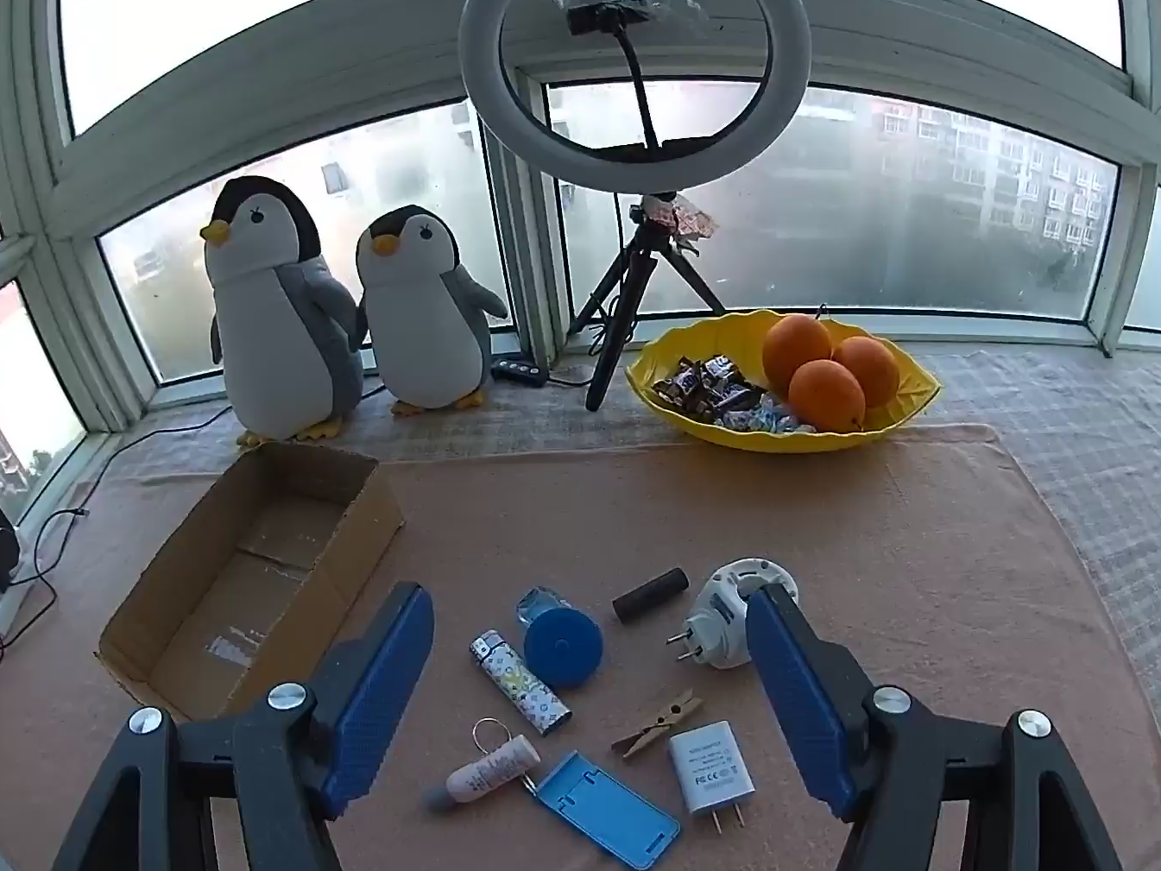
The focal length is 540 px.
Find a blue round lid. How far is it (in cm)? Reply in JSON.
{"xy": [564, 643], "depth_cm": 31.5}
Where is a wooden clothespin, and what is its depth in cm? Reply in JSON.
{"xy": [669, 713], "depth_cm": 28.1}
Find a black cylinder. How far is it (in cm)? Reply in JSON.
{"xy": [669, 584], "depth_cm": 35.1}
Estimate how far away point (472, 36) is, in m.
0.28
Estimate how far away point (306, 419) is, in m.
0.54
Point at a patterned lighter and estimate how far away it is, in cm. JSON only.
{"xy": [539, 705], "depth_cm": 29.4}
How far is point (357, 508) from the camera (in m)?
0.37
